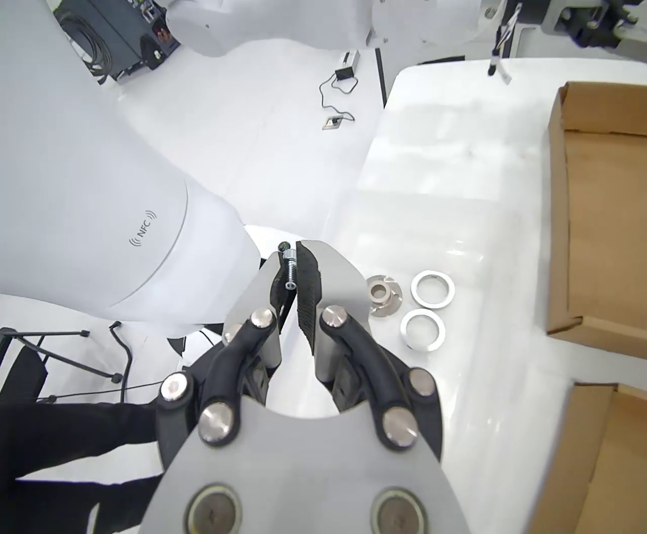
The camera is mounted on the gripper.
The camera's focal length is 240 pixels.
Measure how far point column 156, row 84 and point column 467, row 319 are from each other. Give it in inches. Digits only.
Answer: 165.3
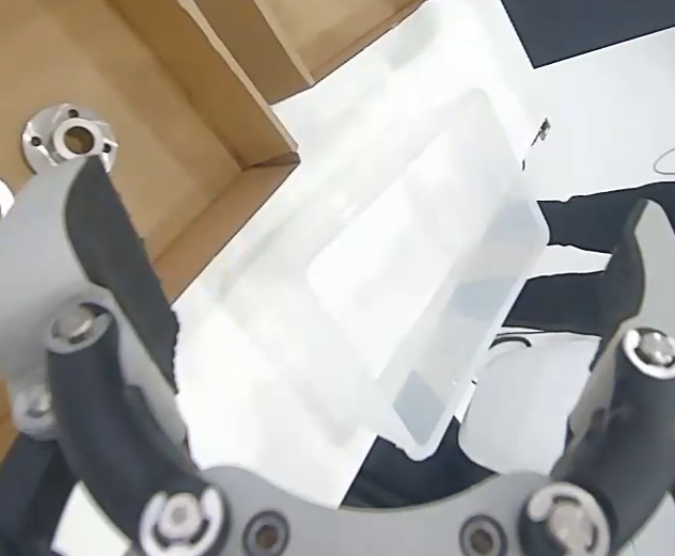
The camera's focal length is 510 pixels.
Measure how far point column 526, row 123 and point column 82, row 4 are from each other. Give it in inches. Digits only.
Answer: 23.7
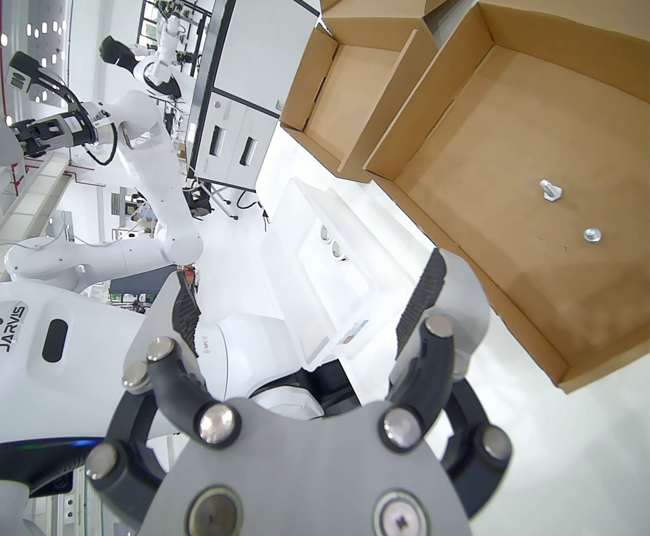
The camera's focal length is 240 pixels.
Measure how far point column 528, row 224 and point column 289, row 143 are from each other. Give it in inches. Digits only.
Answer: 23.8
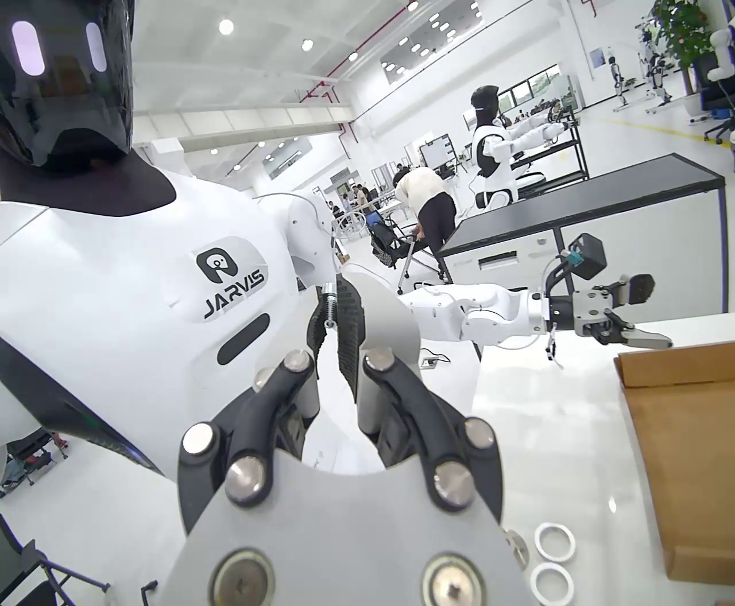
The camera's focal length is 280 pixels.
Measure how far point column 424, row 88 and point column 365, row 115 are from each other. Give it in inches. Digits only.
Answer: 63.7
